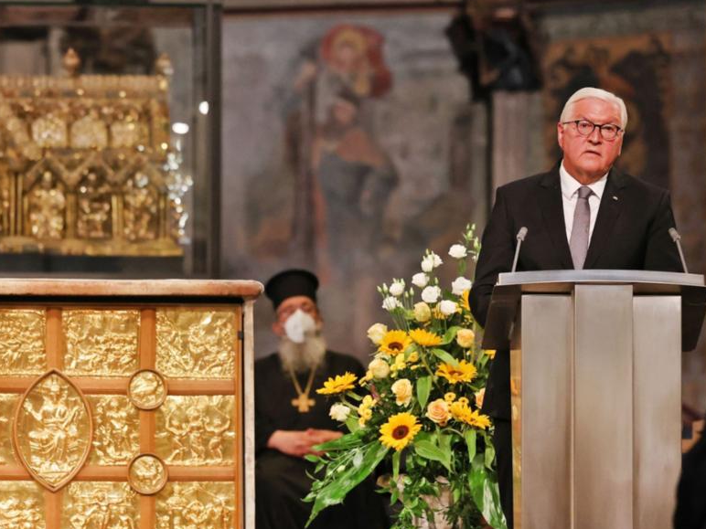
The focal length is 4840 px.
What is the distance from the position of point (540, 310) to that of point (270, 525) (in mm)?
9320

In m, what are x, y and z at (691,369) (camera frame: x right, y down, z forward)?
(2.18, 0.68, 31.11)

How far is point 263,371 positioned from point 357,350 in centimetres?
931

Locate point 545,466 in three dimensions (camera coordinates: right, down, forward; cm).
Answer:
(50, 52, 1246)

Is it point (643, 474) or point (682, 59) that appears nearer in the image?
point (643, 474)

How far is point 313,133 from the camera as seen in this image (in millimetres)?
33283

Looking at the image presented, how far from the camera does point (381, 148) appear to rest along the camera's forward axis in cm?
3313

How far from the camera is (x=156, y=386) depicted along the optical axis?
16.5 meters

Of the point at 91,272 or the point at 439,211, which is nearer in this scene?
the point at 91,272

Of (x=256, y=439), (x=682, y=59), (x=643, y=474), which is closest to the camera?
(x=643, y=474)

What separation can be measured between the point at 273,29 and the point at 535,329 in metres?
21.1

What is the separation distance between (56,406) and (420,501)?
1.49 meters

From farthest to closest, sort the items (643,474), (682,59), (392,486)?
(682,59) → (392,486) → (643,474)

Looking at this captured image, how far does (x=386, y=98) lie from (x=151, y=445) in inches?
664

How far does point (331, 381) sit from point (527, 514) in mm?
3520

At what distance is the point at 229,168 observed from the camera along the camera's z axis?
3331cm

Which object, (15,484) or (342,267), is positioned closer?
(15,484)

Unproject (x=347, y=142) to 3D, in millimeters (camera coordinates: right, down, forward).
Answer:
(-41, -834, 33188)

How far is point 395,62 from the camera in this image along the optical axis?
1307 inches

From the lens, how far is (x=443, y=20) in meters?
33.1

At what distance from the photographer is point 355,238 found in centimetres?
3306

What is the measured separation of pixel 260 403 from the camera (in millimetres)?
23581

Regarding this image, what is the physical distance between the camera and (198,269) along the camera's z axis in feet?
83.9
